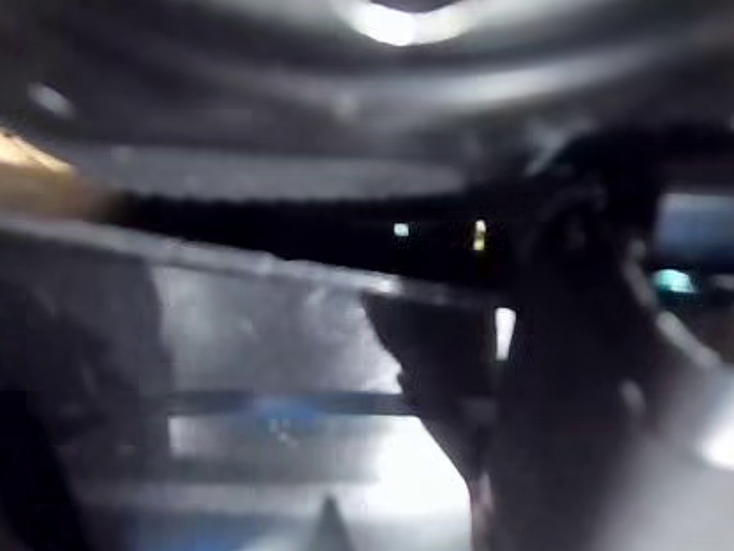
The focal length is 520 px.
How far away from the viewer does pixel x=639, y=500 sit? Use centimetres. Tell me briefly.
Seen from the camera, pixel x=639, y=500 lies at a depth of 4 cm.

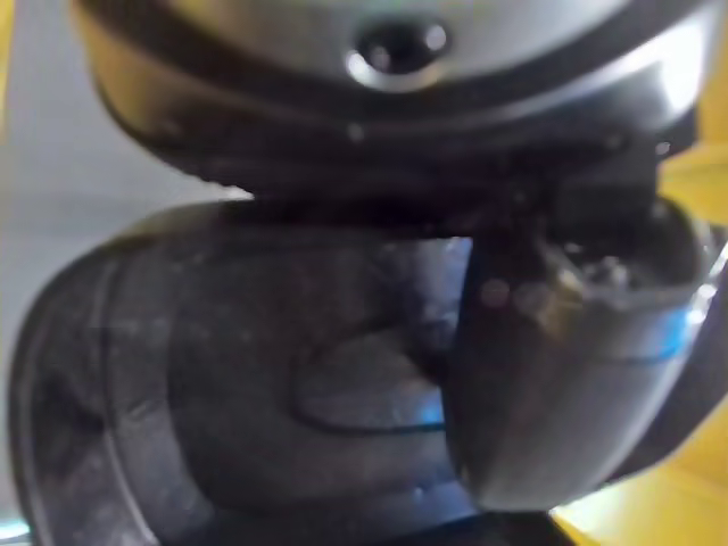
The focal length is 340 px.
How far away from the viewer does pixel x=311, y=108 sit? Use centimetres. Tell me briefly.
Seen from the camera, pixel x=311, y=108 lies at a depth of 4 cm.

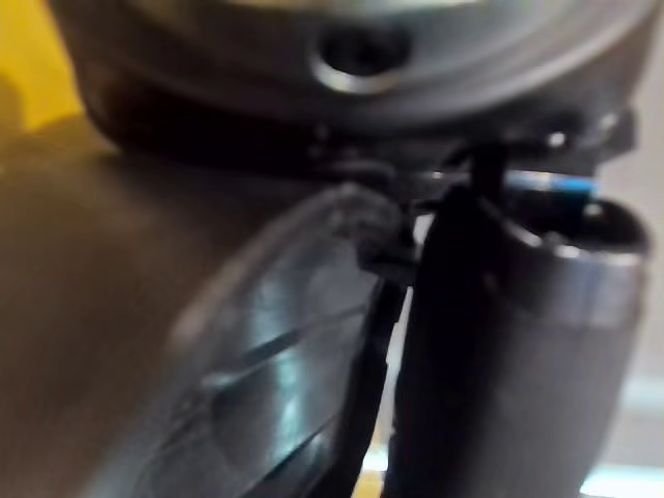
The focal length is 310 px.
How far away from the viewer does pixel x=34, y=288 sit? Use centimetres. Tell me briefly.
Seen from the camera, pixel x=34, y=288 lies at a depth of 6 cm.

